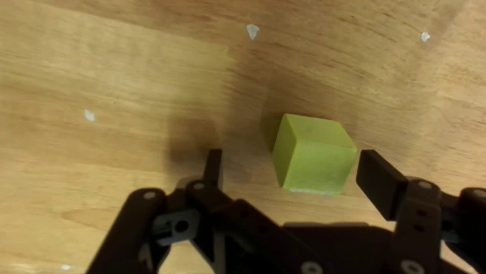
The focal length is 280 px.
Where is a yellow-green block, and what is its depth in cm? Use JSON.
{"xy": [314, 148], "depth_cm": 13.4}
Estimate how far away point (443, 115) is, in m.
0.173
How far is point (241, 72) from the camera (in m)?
0.144
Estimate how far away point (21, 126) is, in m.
0.139
